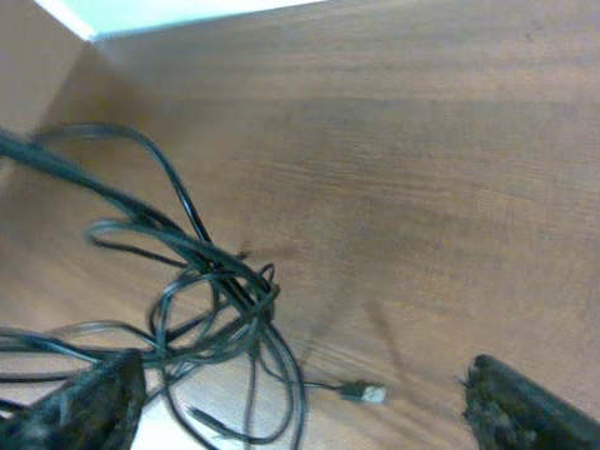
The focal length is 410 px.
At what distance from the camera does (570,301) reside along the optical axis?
25.2 cm

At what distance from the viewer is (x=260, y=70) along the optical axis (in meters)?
0.512

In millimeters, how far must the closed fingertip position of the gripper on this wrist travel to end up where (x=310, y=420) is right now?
239

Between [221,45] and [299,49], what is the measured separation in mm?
151

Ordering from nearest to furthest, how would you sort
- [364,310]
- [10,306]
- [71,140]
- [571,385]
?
[571,385] → [364,310] → [10,306] → [71,140]

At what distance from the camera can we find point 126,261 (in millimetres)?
492

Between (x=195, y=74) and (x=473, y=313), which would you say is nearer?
(x=473, y=313)

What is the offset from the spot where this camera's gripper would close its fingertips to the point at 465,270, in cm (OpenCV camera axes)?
(11.8, -0.2, 19.7)

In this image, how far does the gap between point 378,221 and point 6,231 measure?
2.138 feet

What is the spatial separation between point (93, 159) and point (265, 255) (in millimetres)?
402

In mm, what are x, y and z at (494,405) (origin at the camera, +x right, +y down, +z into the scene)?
(40, 37, 81)

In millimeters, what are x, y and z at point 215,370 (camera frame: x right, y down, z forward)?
(-76, 131, 366)

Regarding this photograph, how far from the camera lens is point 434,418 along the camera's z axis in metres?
0.265

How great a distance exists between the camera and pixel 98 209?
57.0 centimetres

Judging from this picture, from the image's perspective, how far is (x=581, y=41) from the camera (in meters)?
0.315

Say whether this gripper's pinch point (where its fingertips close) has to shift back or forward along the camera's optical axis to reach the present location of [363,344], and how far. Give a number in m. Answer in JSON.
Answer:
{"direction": "forward", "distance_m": 0.213}

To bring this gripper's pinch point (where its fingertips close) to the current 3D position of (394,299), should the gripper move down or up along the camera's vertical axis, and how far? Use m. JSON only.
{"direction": "down", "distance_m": 0.022}

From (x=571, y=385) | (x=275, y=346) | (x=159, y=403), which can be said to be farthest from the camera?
(x=159, y=403)

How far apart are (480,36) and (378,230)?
0.672 ft

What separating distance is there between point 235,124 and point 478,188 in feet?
0.976

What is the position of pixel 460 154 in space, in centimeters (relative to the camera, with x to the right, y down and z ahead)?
(13.2, -5.8, 33.0)

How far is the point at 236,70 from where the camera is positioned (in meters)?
0.537

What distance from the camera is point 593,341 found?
23.8 centimetres

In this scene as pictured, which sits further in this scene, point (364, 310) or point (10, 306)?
point (10, 306)

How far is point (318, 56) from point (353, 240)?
240 mm

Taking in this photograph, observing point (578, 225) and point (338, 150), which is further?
point (338, 150)

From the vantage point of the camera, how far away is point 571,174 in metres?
0.281
